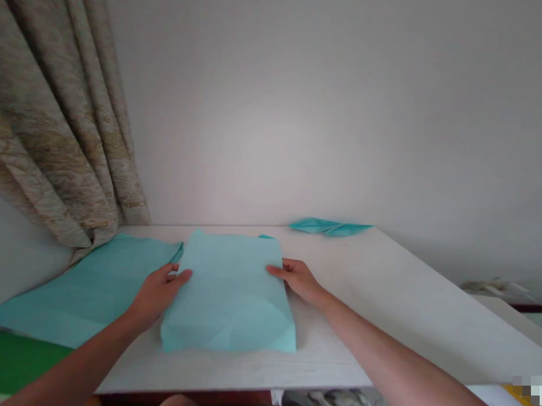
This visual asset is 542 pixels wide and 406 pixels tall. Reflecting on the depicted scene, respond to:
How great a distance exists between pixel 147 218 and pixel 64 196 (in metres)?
0.268

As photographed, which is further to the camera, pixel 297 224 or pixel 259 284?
pixel 297 224

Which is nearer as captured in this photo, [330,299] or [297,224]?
[330,299]

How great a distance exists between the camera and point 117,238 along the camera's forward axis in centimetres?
48.9

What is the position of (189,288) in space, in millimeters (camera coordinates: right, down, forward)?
(-146, 203, 309)

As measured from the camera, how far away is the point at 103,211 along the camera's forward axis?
35.6 cm

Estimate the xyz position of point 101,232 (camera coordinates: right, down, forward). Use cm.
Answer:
(-43.2, 10.1, 40.1)

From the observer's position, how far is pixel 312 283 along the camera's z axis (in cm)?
36.6

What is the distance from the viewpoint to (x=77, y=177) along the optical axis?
283 mm

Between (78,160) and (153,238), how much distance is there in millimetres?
349

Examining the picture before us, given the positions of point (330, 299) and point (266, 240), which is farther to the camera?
point (266, 240)

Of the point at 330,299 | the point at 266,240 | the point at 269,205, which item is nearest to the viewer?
the point at 330,299

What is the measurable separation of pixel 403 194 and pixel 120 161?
0.951 meters

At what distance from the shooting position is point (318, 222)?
669 mm

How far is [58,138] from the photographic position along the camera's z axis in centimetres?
23.3

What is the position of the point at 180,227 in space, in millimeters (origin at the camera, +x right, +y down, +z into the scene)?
(-309, 112, 577)

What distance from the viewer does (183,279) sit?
12.45 inches

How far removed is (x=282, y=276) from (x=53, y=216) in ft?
1.481

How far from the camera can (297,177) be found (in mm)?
626

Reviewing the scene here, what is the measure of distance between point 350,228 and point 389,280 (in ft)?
0.768

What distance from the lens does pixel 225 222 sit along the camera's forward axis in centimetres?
60.2

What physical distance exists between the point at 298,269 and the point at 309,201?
34.4cm

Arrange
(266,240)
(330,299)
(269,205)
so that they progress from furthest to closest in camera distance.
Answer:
(269,205), (266,240), (330,299)
